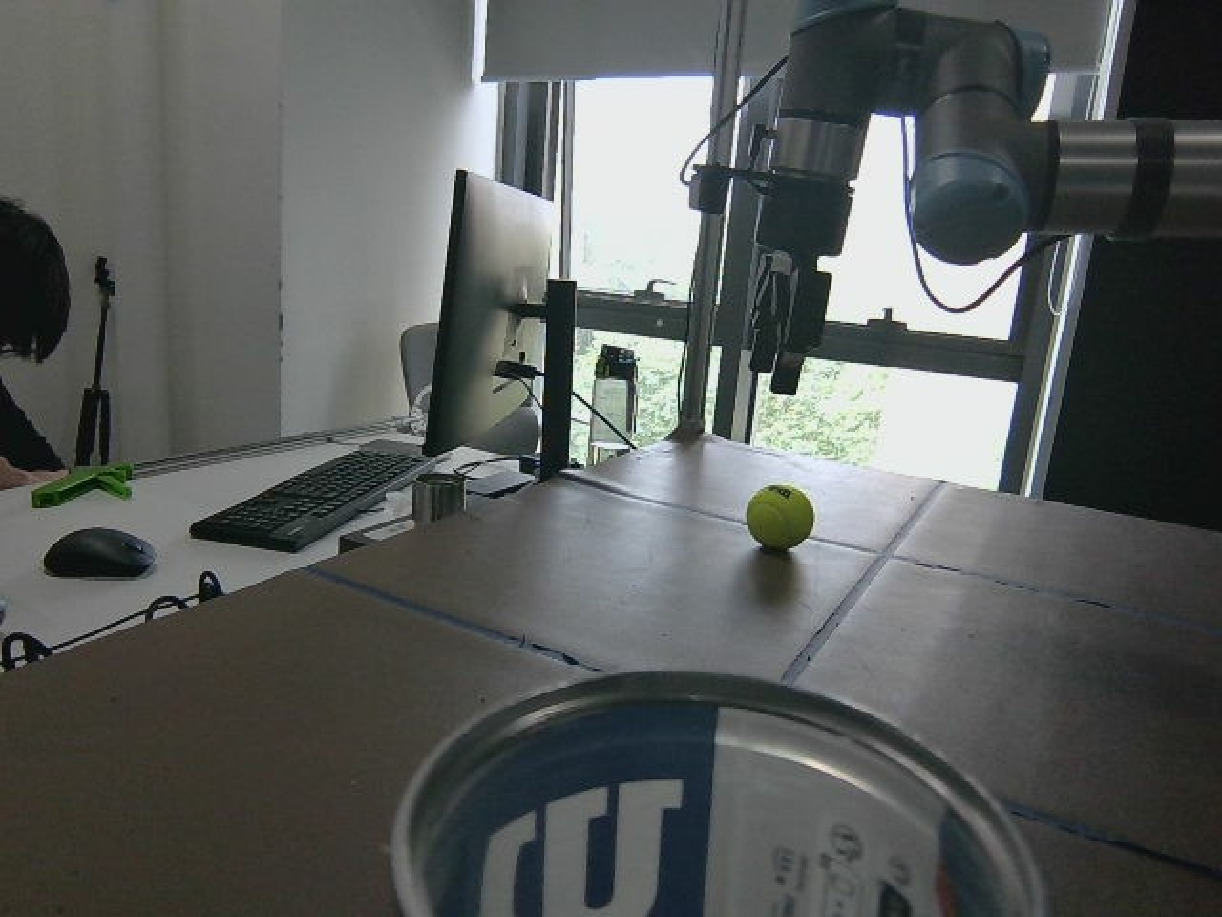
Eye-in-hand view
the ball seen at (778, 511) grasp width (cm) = 6.5
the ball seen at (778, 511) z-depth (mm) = 866
